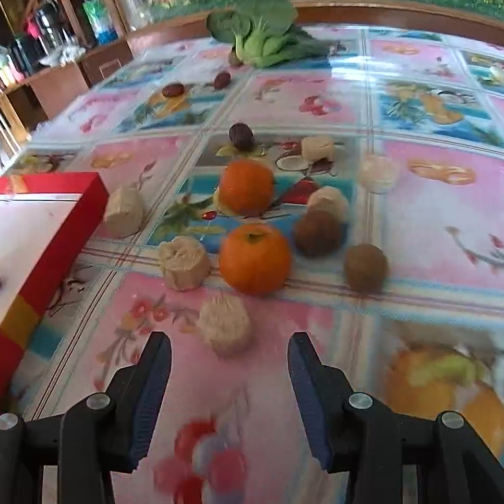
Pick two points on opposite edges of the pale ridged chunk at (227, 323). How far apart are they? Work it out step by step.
True size ≈ 2.3 cm
Edge pixels: (201, 336), (249, 314)
Apparent size = sqrt((249 - 201)^2 + (336 - 314)^2) = 53 px
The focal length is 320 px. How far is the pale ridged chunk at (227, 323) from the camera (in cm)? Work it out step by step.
Depth = focal length * true size / apparent size = 320 * 2.3 / 53 = 13.9 cm
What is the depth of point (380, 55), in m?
0.344
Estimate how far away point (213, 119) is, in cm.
29.7
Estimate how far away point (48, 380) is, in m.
0.154
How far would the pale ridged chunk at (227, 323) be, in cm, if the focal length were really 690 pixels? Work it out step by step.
Depth = focal length * true size / apparent size = 690 * 2.3 / 53 = 29.9 cm
